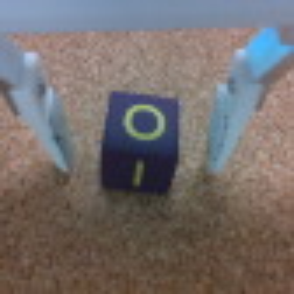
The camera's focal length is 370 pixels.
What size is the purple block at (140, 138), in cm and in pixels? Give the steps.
Physical size ≈ 4.6 cm
Endpoints: (140, 96), (140, 190)
Size in pixels = 190 - 96 = 94 px
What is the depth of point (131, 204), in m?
0.18
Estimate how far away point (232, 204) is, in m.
0.19
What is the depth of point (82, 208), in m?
0.18
